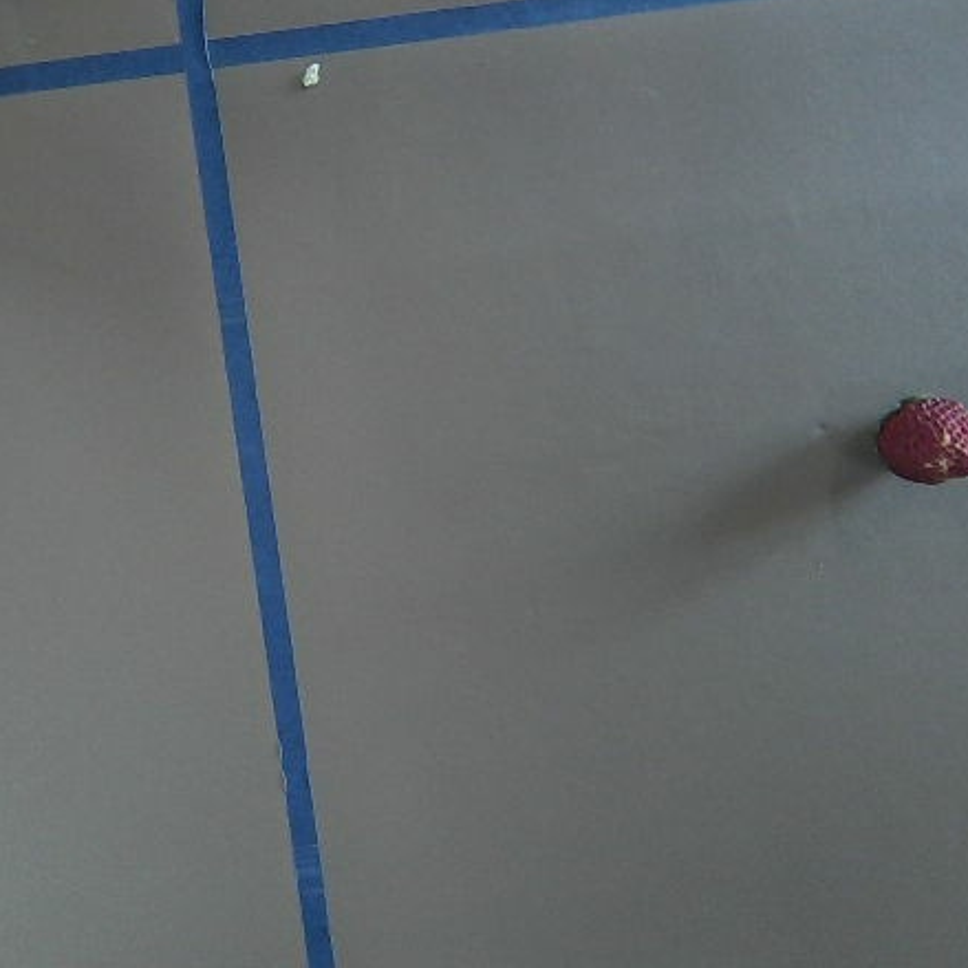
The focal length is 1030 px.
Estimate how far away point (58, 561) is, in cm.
37.3
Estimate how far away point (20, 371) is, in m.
0.367
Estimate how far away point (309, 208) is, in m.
0.363
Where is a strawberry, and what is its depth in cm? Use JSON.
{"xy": [929, 437], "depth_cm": 34.3}
